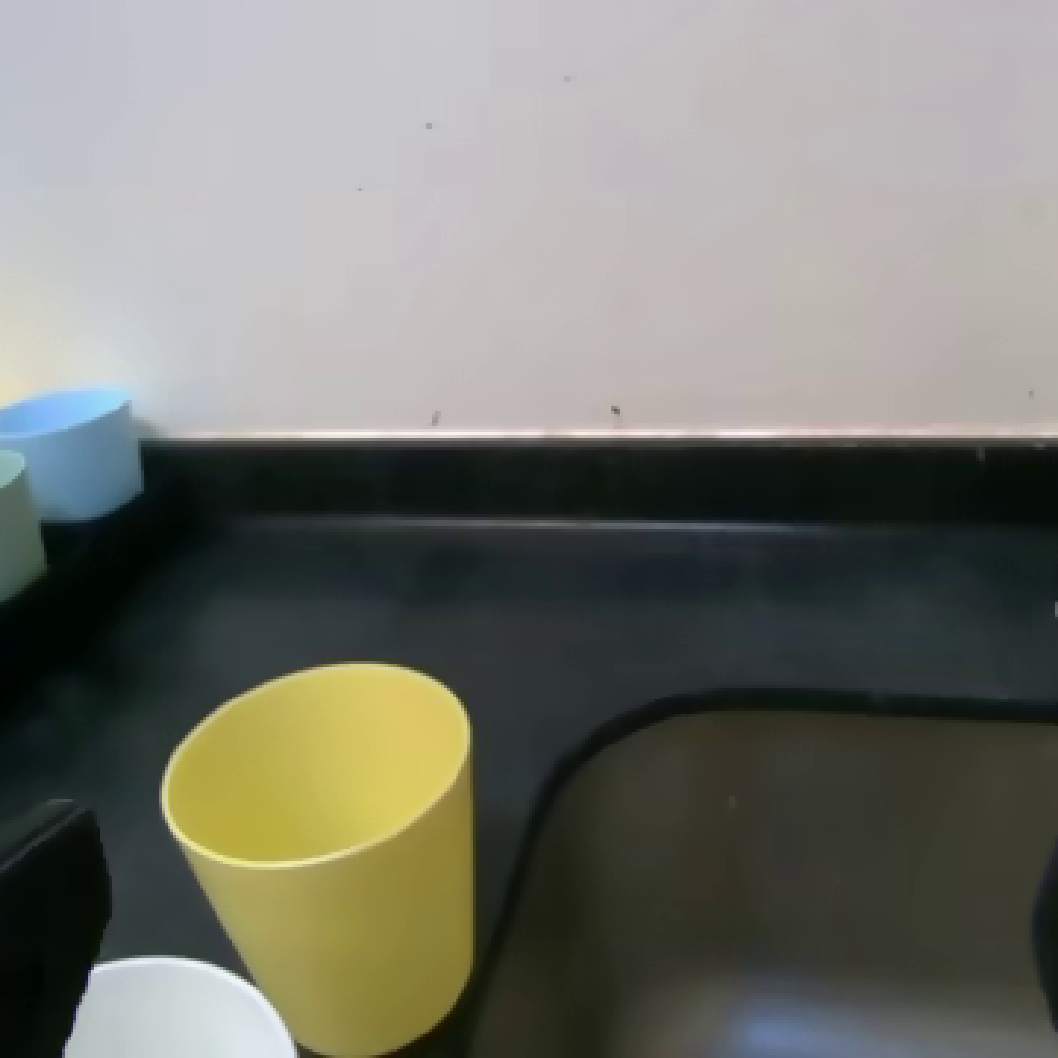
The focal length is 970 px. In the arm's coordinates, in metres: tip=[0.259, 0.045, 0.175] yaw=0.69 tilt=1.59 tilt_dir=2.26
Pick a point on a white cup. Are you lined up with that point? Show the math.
White cup: at (174, 1018)
Going straight down, the gripper lands: below the picture
Offset right in the picture: about -0.090 m
Offset up in the picture: about 0.047 m
Picture right, in the arm's axes = (cos(yaw), sin(yaw)) = (cos(0.69), sin(0.69)) = (0.771, 0.637)
Picture up, in the arm's axes = (-sin(yaw), cos(yaw)) = (-0.637, 0.771)
Move = offset right * picture right + offset up * picture up = -0.090 * (0.771, 0.637) + 0.047 * (-0.637, 0.771) = (-0.099, -0.021) m
New position = tip + move = (0.259, 0.045) + (-0.099, -0.021) = (0.160, 0.024) m
Length of the move = sqrt((-0.099)^2 + (-0.021)^2) = 0.101 m
Lined up (within 0.02 m)? 0.101 >= 0.02, so no
